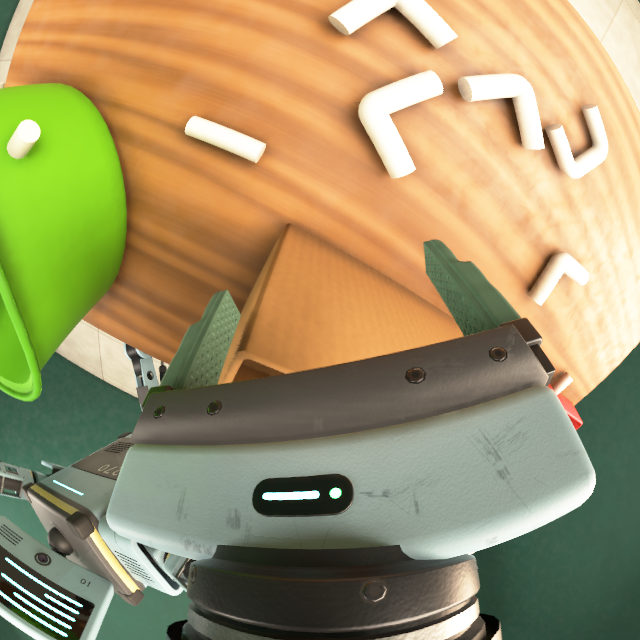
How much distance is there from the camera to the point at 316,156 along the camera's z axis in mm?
269

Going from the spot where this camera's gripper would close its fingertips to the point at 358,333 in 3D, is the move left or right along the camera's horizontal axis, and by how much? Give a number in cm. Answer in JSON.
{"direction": "right", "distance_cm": 2.7}

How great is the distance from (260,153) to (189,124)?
8.7 cm

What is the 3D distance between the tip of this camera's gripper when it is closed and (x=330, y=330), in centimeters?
5.7

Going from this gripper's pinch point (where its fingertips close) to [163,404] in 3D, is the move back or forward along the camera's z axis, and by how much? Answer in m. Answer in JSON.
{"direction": "back", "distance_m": 0.079}

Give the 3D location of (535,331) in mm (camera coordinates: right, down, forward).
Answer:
(67, 4, 68)

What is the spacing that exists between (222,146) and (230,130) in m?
0.019

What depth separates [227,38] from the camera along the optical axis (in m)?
0.177

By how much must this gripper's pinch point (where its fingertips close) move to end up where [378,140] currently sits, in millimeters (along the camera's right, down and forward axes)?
(55, -157, 84)

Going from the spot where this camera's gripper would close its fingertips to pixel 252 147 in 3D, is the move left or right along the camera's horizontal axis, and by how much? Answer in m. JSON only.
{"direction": "left", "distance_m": 0.072}

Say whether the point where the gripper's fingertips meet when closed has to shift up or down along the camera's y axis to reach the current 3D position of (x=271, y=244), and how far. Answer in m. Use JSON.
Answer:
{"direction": "up", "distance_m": 0.072}

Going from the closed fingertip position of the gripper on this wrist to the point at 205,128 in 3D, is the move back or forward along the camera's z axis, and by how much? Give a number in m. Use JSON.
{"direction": "forward", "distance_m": 0.076}

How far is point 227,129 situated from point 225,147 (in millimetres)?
20

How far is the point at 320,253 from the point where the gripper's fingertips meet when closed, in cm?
15.0

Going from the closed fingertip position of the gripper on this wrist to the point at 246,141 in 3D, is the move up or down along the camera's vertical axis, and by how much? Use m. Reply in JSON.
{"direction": "up", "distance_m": 0.162}

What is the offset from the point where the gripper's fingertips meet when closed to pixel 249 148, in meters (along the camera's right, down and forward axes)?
(-0.076, -0.154, 0.092)

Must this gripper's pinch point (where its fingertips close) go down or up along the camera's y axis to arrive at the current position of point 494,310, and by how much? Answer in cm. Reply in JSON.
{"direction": "down", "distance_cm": 1.9}

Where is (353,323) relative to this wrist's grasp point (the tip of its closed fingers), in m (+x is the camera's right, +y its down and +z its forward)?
(0.024, 0.025, 0.072)

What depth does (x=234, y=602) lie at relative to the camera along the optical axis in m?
0.024

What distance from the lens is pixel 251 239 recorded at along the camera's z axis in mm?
332
